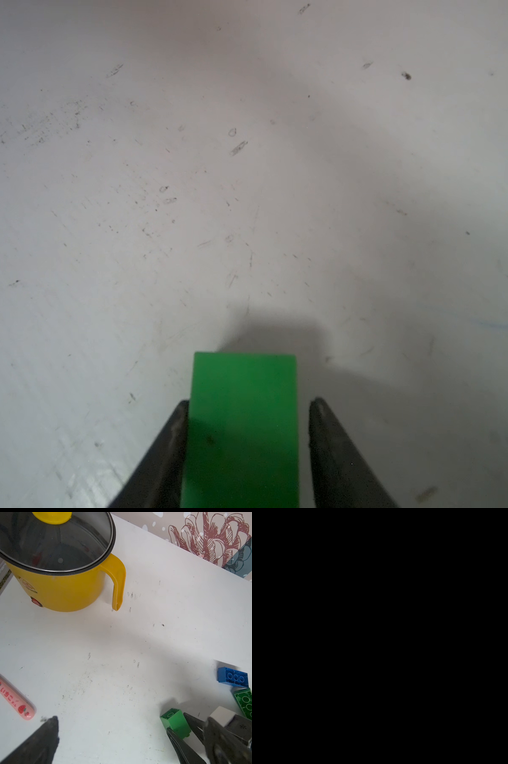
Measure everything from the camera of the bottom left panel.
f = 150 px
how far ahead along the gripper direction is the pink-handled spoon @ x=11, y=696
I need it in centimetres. The fingertips would come level with the pink-handled spoon @ x=11, y=696 after a forward move of 10.2 cm.
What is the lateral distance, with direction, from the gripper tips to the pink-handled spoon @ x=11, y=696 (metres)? To line the gripper up with the pink-handled spoon @ x=11, y=696, it needs to move 0.179 m to the left.
